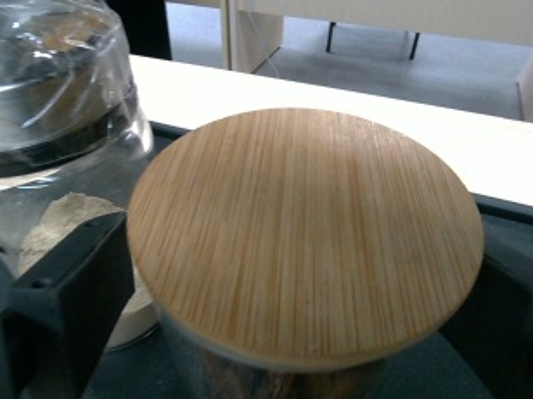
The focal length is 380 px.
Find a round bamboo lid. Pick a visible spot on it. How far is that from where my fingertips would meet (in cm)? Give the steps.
Where the fingertips would meet: at (268, 229), depth ≈ 11.2 cm
Round bamboo lid: at (305, 234), depth ≈ 6.0 cm
Forward = object depth - fingertip depth = 6.0 - 11.2 = -5.2 cm
Right of the fingertips ≈ 0.2 cm
Down from the fingertips ≈ -0.2 cm
Distance = sqrt(forward^2 + right^2 + down^2) = sqrt((-5.2)^2 + 0.2^2 + (-0.2)^2) = 5.2 cm
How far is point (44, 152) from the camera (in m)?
0.083
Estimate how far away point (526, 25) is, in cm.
116.2
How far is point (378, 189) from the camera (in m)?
0.067
